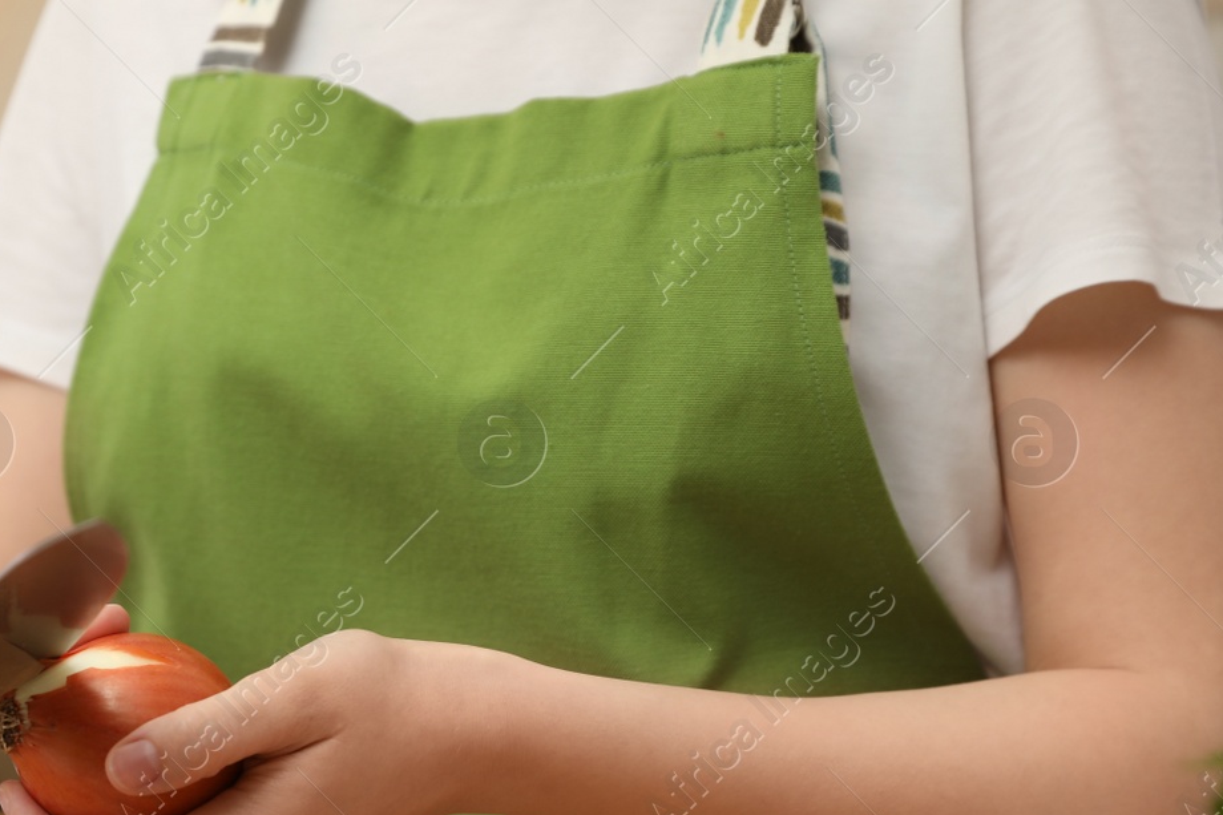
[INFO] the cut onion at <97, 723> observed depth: 95.6cm
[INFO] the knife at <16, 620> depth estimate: 92.1cm
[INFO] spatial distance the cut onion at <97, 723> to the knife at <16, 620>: 5.3cm
